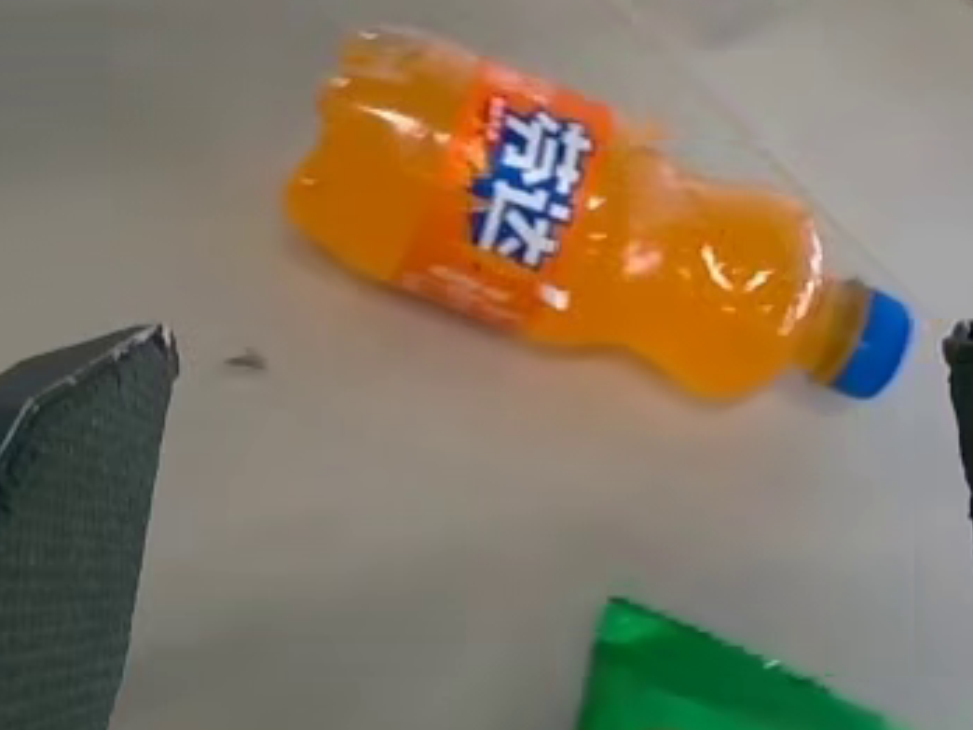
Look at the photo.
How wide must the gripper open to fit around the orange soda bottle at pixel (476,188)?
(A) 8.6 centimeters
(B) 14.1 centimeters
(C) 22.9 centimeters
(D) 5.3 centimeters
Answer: D
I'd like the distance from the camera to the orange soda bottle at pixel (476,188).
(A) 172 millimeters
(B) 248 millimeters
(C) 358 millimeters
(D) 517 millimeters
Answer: B
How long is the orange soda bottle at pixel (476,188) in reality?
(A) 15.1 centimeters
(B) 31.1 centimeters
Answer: A
